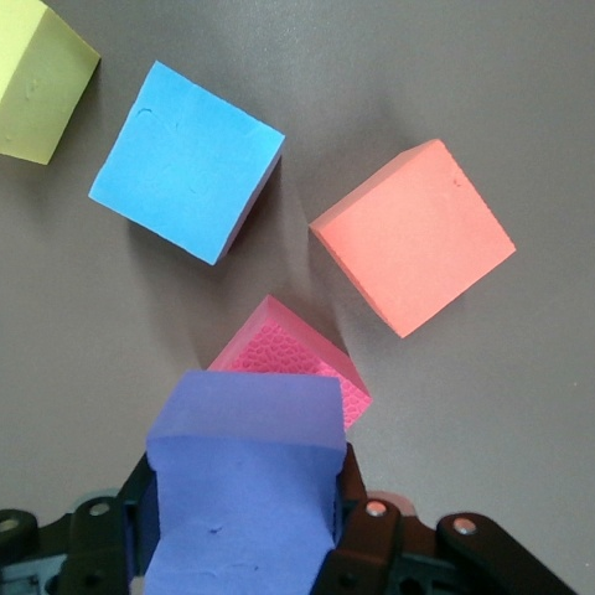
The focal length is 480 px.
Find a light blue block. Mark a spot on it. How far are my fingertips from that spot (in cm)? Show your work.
Where the fingertips would meet: pixel (250, 484), depth ≈ 16.4 cm
Light blue block: pixel (186, 160), depth ≈ 19.5 cm
Ahead = object depth − fingertip depth = 19.5 − 16.4 = 3.1 cm
Right of the fingertips ≈ -2.8 cm
Down from the fingertips ≈ -12.0 cm
Total distance = √(ahead² + right² + down²) = √(3.1² + (-2.8)² + (-12.0)²) = 12.7 cm
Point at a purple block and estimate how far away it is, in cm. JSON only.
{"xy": [246, 479], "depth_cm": 13.4}
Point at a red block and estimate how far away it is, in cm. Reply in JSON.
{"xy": [290, 361], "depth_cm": 20.8}
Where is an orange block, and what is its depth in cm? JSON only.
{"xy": [413, 236], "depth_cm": 20.1}
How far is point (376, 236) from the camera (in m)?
0.20
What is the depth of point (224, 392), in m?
0.16
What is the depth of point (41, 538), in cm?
11.0
